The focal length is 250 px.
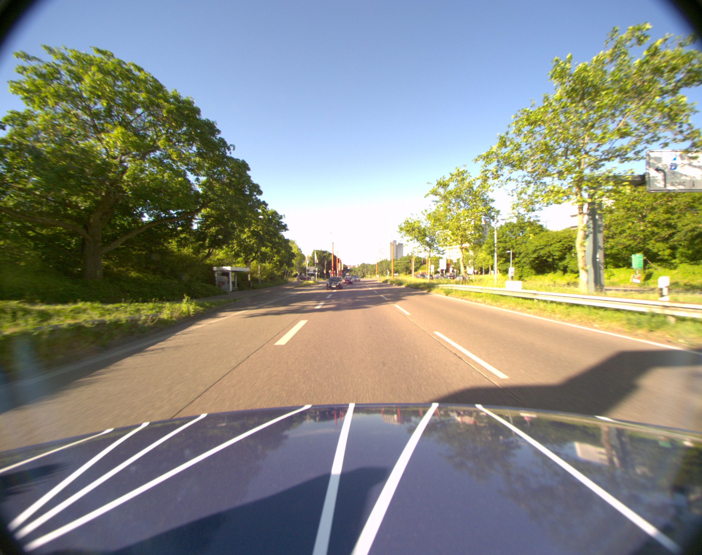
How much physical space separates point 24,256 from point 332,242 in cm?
5618

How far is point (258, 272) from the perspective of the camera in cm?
3413

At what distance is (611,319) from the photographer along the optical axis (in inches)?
265

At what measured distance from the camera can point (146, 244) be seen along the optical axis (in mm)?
14245

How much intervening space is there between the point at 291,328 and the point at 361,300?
313 inches

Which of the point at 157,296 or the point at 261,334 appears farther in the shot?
the point at 157,296

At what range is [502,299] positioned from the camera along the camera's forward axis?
1177 cm

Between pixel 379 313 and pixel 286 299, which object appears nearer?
pixel 379 313

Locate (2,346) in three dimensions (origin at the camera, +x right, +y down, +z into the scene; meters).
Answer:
(-6.10, 1.16, 4.30)

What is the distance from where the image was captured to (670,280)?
26816 mm

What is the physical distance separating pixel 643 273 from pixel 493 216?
26481 millimetres

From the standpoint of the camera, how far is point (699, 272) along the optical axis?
83.4ft

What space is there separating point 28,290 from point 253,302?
956 centimetres

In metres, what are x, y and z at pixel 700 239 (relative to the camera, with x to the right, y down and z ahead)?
(37.28, -4.39, 26.40)

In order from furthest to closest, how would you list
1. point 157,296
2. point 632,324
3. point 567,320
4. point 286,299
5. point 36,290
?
point 286,299
point 157,296
point 36,290
point 567,320
point 632,324

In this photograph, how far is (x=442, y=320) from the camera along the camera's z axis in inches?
342

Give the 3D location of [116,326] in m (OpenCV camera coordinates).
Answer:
(-6.35, 1.24, 6.63)

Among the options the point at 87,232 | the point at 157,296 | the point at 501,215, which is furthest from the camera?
the point at 501,215

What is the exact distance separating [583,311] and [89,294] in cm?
1899

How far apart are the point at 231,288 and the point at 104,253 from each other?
11793 mm

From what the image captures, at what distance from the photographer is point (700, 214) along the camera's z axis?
2449 cm

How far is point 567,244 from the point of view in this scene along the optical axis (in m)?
37.6

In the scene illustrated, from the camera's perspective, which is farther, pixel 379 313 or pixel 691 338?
pixel 379 313
